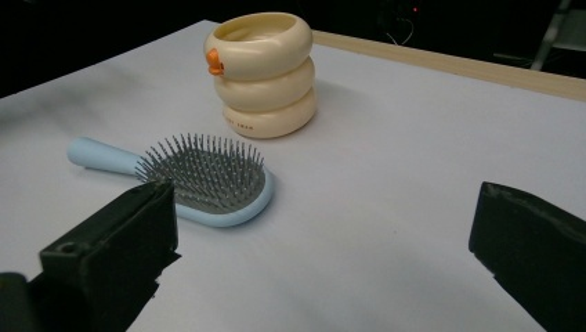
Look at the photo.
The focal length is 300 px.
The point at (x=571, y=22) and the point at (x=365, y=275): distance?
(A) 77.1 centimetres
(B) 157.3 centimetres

B

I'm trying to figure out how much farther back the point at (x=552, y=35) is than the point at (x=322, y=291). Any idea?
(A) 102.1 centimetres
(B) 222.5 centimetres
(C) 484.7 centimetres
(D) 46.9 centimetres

A

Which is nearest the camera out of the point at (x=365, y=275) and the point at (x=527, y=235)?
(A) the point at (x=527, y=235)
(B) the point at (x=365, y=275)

A

